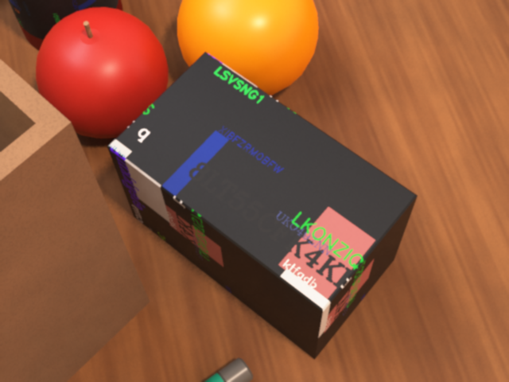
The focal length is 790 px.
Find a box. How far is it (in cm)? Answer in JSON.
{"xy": [262, 200], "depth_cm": 33.3}
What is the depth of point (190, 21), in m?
0.400
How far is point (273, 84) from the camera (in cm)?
40.9
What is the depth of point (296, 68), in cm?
40.9
